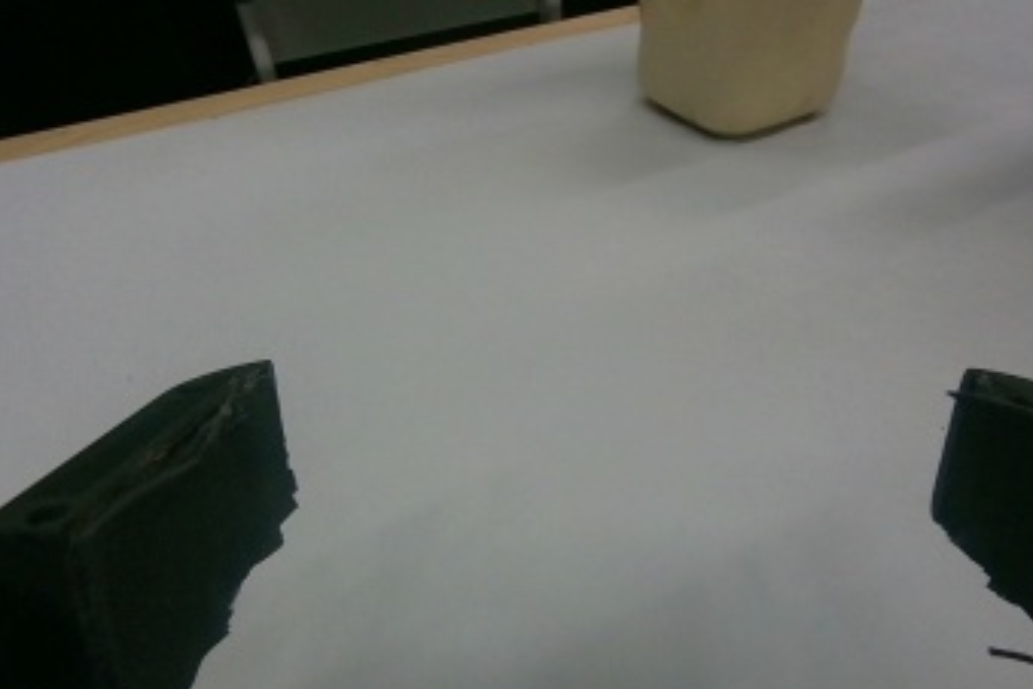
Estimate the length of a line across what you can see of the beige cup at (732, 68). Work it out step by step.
Physical size ≈ 9.5 cm
Opposite edges: (641, 68), (842, 68)
Size in pixels = 842 - 641 = 201 px
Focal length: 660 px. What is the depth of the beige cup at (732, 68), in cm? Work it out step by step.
Distance from the camera = focal length · physical size / size in pixels = 660 · 9.5 / 201 = 31.2 cm
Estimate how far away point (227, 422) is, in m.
0.08
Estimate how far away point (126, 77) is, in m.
1.40
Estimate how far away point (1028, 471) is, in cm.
7.5
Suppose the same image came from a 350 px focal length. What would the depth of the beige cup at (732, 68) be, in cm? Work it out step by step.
Distance from the camera = focal length · physical size / size in pixels = 350 · 9.5 / 201 = 16.5 cm
